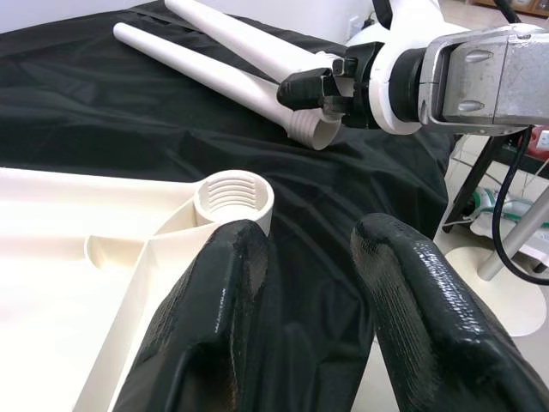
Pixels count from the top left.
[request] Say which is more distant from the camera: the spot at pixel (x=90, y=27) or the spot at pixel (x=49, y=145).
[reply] The spot at pixel (x=90, y=27).
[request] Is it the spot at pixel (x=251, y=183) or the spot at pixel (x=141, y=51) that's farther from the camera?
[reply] The spot at pixel (x=141, y=51).
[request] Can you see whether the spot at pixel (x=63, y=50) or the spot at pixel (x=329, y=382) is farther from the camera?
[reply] The spot at pixel (x=63, y=50).
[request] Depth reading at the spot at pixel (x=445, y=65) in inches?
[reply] 7.6 inches.
